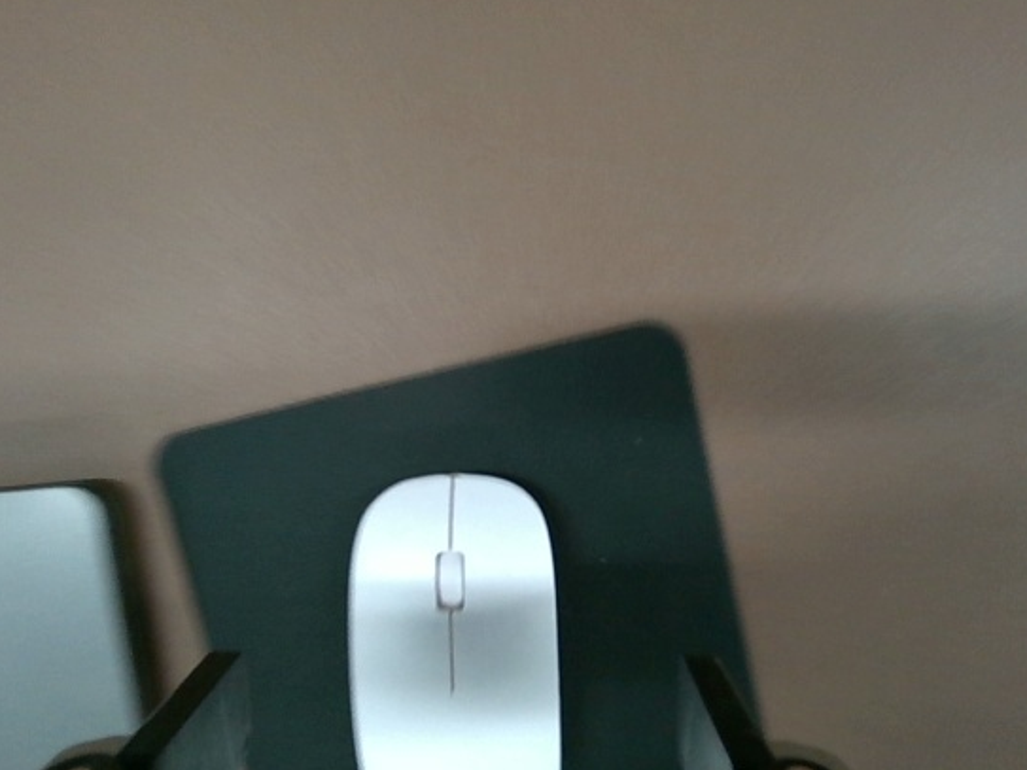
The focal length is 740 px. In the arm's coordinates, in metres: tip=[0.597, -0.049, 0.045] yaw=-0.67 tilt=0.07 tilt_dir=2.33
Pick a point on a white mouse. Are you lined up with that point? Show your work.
White mouse: pixel (452, 655)
Spot straight below the gripper: (480, 637)
Gap right in the picture ~ -0.008 m
Gap up in the picture ~ -0.005 m
Picture right, in the arm's axes = (cos(yaw), sin(yaw)) = (cos(-0.67), sin(-0.67)) = (0.784, -0.621)
Picture up, in the arm's axes = (-sin(yaw), cos(yaw)) = (0.621, 0.784)
Move = gap right * picture right + gap up * picture up = -0.008 * (0.784, -0.621) + (-0.005) * (0.621, 0.784) = (-0.009, 0.001) m
New position = tip + move = (0.597, -0.049) + (-0.009, 0.001) = (0.588, -0.048) m
Distance to move = sqrt((-0.009)**2 + 0.001**2) = 0.009 m
Lined up (within 0.02 m)? 0.009 < 0.02, so yes
